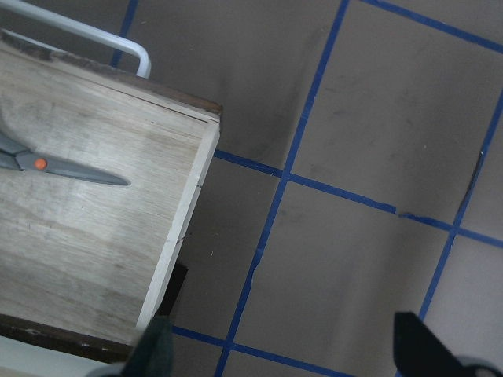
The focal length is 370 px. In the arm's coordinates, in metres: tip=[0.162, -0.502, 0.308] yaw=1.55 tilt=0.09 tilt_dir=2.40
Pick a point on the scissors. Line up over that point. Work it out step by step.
Scissors: pixel (16, 157)
Spot straight below the gripper: (251, 225)
Offset right in the picture ≈ -0.220 m
Offset up in the picture ≈ 0.085 m
Picture right, in the arm's axes = (cos(yaw), sin(yaw)) = (cos(1.55), sin(1.55)) = (0.021, 1.000)
Picture up, in the arm's axes = (-sin(yaw), cos(yaw)) = (-1.000, 0.021)
Move = offset right · picture right + offset up · picture up = -0.220 · (0.021, 1.000) + 0.085 · (-1.000, 0.021) = (-0.090, -0.218) m
Target = tip + move = (0.162, -0.502) + (-0.090, -0.218) = (0.072, -0.720) m
Distance to move = √((-0.090)² + (-0.218)²) = 0.236 m
Lined up to begin with (within 0.02 m)? 0.236 ≥ 0.02, so no
